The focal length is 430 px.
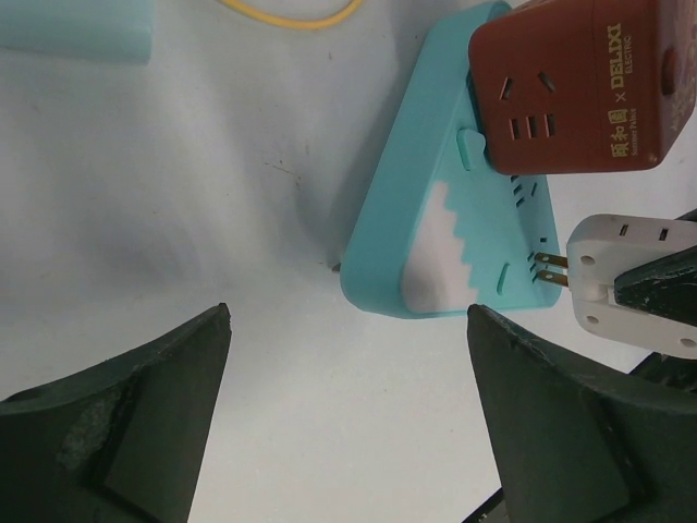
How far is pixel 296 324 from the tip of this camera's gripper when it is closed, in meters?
0.044

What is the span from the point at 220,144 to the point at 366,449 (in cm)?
16.6

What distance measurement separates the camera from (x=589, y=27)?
12.1cm

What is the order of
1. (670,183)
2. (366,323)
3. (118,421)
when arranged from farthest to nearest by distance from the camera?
(670,183)
(366,323)
(118,421)

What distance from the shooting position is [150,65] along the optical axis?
139mm

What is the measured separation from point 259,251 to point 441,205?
0.241ft

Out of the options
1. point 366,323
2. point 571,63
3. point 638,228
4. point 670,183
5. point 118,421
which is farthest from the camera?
point 670,183

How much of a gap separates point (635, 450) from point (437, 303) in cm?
9.8

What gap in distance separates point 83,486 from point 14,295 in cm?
9.2

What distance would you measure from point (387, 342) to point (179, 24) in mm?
160

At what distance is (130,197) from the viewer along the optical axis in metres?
0.143

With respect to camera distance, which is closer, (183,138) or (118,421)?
(118,421)

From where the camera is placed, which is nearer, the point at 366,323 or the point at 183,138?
the point at 183,138

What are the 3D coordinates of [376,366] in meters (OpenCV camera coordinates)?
(0.012, 0.051, 0.215)

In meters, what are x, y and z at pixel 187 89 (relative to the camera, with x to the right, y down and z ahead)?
(-0.057, -0.060, 0.146)

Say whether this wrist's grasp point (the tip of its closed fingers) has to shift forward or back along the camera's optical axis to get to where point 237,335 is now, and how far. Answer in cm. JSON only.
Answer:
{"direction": "forward", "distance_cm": 2.4}

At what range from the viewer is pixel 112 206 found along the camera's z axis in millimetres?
141

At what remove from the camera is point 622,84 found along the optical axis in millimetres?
123

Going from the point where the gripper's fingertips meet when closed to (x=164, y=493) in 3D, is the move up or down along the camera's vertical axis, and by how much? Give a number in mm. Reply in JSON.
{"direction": "down", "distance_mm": 36}

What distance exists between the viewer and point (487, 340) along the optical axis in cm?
12.6

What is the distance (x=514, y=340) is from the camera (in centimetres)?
10.7

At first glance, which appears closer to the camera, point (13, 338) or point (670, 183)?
point (13, 338)

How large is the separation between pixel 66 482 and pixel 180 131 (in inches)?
4.54

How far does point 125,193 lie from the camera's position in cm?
14.3

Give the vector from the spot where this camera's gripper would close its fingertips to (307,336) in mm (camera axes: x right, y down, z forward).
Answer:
(-18, 14, 41)

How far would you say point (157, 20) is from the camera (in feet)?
0.450

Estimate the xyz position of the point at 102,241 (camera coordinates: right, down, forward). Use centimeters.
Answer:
(-8.4, -0.8, 14.2)
